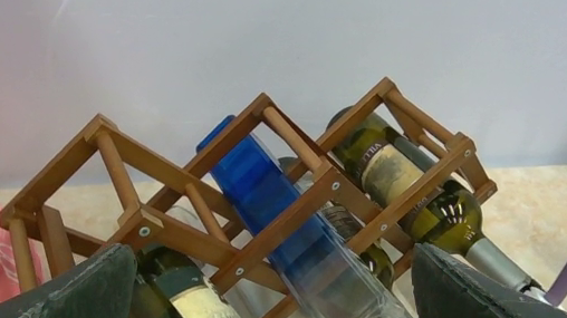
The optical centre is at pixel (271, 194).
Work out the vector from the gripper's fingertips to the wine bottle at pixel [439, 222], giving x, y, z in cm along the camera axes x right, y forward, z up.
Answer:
[16.4, 32.1, -0.8]
